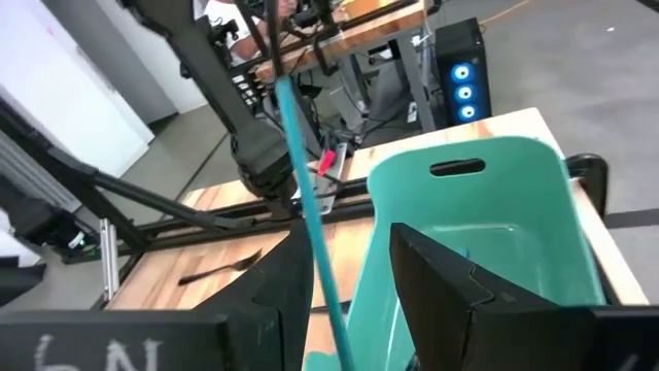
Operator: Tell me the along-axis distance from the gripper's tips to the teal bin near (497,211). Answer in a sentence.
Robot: Along the gripper's pointing direction, the teal bin near (497,211) lies ahead of the fingertips by 25.4 centimeters.
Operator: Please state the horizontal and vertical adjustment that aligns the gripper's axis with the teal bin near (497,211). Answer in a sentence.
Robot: The sideways and vertical offset from the gripper's axis to the teal bin near (497,211) is 18.5 centimeters right and 10.9 centimeters down.
